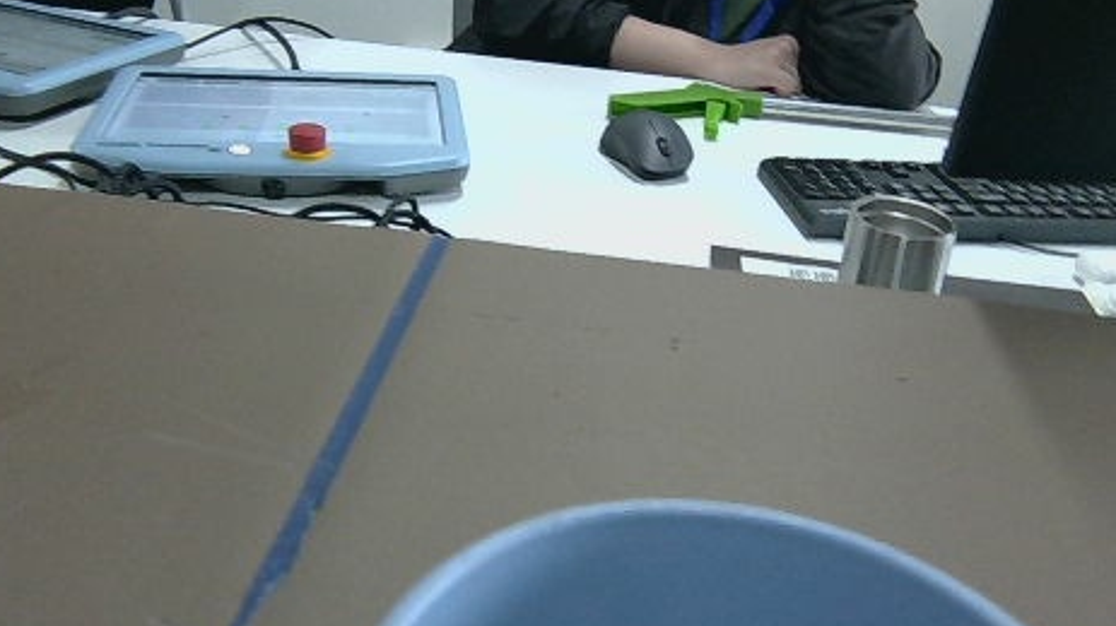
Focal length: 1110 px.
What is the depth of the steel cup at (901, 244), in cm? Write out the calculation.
True size: about 6.7 cm
Edge pixels: (844, 236), (951, 251)
Size in the image = sqrt((951 - 844)^2 + (251 - 236)^2) = 108 px
Distance from the camera = focal length * true size / size in the image = 1110 * 6.7 / 108 = 68.9 cm
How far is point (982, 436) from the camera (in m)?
0.540
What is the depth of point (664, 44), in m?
1.143
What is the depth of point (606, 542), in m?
0.168
